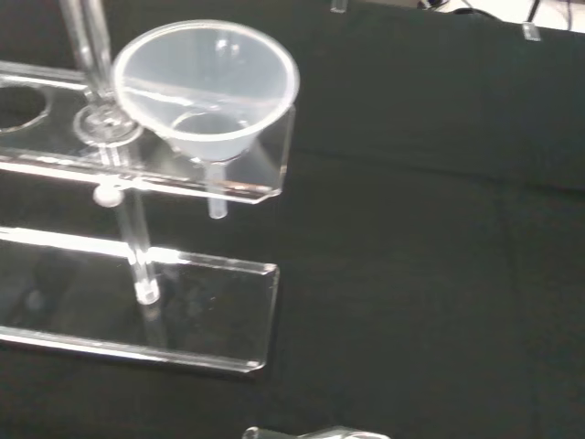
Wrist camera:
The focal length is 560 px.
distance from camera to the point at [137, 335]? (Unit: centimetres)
43.0 cm
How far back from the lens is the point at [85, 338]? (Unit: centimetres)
42.5 cm
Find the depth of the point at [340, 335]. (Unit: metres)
0.448 m
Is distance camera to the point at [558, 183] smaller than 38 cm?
no
